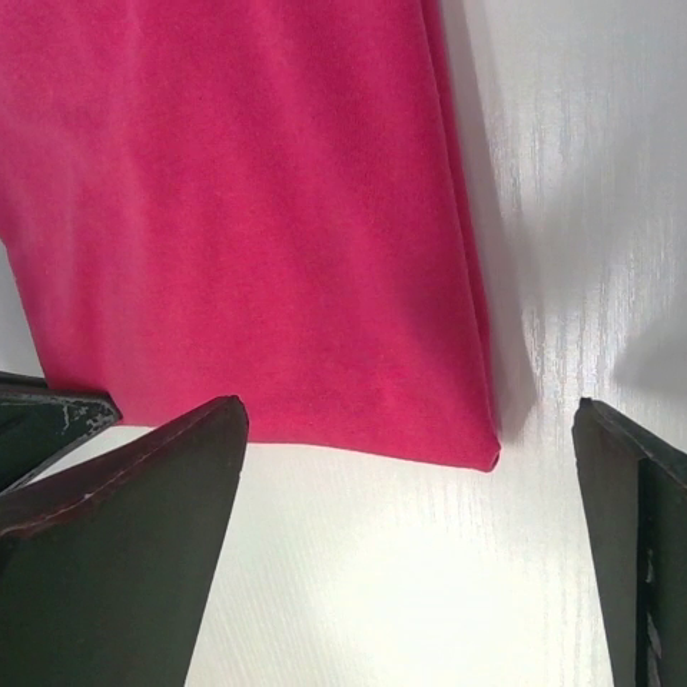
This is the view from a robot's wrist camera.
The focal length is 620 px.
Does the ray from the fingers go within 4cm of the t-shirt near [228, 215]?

no

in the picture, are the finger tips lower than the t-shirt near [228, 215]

yes

